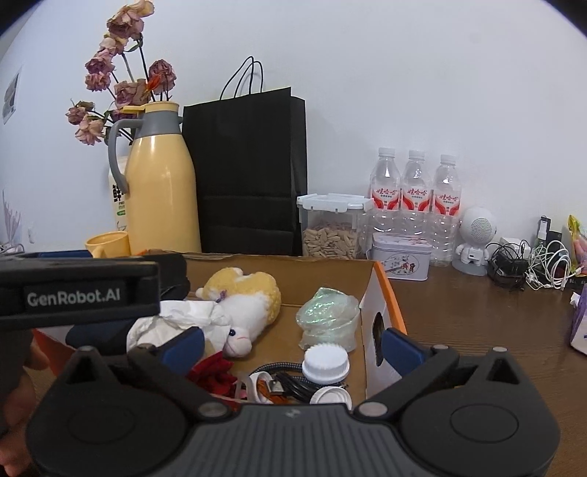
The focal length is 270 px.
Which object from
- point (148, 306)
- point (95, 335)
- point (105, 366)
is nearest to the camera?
point (105, 366)

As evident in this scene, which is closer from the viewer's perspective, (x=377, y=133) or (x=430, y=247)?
(x=430, y=247)

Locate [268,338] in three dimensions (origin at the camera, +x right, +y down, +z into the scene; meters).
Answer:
(-0.029, 0.080, 0.288)

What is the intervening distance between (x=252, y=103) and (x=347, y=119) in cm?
19.8

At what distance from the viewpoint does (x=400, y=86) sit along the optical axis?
441mm

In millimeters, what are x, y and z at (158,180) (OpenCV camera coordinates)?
(-221, -137, 390)

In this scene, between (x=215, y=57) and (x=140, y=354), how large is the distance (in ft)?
2.308

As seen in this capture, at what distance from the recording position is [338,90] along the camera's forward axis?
480 mm

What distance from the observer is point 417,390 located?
2.47 inches

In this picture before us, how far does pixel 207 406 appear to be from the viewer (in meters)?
0.057

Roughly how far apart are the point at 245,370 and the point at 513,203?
2.024 ft

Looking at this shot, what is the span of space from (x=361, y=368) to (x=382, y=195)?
35.1cm

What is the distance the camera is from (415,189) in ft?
1.537

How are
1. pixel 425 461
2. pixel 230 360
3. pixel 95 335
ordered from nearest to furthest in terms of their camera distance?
pixel 425 461
pixel 95 335
pixel 230 360

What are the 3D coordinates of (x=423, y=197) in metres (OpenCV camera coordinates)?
(0.245, -0.128, 0.465)

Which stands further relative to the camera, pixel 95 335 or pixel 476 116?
pixel 476 116

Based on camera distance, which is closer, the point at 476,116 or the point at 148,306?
the point at 148,306

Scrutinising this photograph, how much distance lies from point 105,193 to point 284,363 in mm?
865

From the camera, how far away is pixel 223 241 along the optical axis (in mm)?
537

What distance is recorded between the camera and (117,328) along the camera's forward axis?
0.177 meters

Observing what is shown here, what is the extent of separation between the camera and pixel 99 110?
2.088 ft

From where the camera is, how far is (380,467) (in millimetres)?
38

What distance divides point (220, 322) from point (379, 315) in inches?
5.86
